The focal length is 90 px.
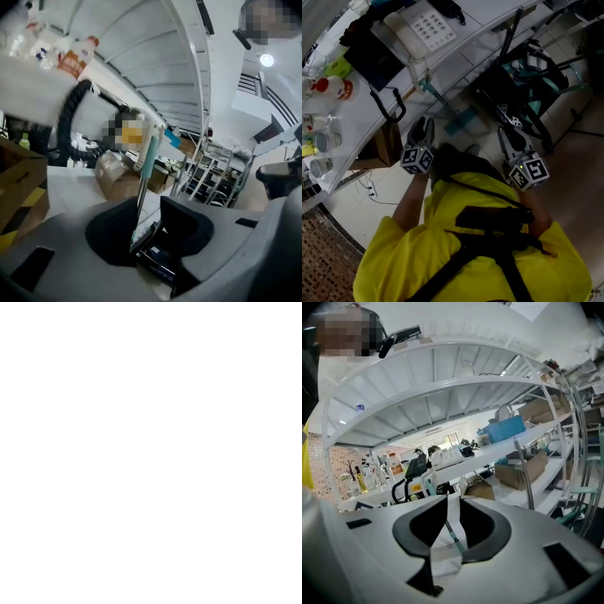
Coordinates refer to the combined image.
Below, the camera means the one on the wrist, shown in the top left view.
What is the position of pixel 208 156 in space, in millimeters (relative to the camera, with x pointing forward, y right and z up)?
(2449, 1750, -172)

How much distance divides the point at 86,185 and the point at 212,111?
290.3cm

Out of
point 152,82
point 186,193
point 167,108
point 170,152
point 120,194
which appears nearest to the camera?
point 170,152

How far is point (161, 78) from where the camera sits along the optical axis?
1.659 feet

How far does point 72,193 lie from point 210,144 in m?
3.16

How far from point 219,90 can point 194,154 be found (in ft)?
4.67

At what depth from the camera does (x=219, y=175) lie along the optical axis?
2169 millimetres

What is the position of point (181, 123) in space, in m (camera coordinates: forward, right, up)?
(1.142, 0.411, 0.379)

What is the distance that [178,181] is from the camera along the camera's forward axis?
59.9 centimetres

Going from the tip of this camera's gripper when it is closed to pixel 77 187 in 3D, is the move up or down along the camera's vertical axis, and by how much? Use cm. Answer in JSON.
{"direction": "down", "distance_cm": 16.5}

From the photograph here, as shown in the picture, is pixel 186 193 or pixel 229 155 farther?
pixel 186 193

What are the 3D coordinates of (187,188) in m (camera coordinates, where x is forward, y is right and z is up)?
(2.691, 1.212, -1.233)

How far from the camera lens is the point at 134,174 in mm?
608

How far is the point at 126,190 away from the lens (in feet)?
1.63

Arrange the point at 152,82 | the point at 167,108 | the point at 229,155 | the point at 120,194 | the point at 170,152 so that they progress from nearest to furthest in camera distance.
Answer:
1. the point at 170,152
2. the point at 120,194
3. the point at 152,82
4. the point at 167,108
5. the point at 229,155

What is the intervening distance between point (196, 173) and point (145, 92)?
2669 mm

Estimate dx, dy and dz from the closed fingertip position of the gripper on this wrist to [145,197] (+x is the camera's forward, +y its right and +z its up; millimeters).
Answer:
(552, -46, -316)

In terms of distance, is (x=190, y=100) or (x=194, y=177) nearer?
(x=190, y=100)

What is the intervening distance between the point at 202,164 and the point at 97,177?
2778 millimetres

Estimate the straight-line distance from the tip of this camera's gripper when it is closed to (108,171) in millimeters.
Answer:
459

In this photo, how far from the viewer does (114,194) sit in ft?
1.47

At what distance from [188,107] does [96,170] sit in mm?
933

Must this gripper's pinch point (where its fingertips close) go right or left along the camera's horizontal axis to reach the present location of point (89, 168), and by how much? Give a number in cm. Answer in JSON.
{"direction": "left", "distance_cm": 52.6}

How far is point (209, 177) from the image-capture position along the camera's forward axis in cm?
235.9

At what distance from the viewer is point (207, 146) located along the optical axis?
256.4cm

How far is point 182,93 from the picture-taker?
1.923 feet
